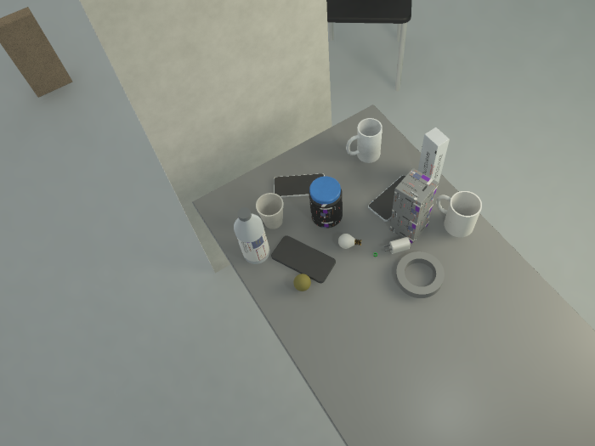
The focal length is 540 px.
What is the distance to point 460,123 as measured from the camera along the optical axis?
268.8cm

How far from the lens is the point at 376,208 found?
1419mm

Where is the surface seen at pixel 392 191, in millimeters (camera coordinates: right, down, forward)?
(255, -85, 1442)

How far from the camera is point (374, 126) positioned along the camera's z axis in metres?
1.462

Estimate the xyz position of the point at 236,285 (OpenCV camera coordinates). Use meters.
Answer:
(-0.263, 0.269, 2.332)

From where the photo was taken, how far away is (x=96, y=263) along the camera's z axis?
8.025ft

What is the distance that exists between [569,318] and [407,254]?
39.9 centimetres

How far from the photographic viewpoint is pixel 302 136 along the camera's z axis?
1.987m

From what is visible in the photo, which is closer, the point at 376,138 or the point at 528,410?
the point at 528,410

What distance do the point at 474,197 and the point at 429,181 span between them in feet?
0.525

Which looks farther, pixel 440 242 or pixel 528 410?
pixel 440 242

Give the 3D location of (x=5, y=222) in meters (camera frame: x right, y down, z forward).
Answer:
(-1.396, -0.004, 2.607)

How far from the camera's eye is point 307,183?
4.849 feet

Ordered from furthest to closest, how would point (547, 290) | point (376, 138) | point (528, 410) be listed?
1. point (376, 138)
2. point (547, 290)
3. point (528, 410)

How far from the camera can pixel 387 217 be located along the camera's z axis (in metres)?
1.401

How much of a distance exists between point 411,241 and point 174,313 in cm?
127.9

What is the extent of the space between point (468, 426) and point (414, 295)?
12.20 inches

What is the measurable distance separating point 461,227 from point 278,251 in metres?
0.464

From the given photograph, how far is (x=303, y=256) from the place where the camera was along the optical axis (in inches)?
53.70

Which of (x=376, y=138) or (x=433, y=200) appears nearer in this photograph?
(x=433, y=200)

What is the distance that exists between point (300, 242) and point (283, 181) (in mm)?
201

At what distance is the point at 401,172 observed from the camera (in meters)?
1.481

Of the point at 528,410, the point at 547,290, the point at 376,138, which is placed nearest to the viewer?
the point at 528,410
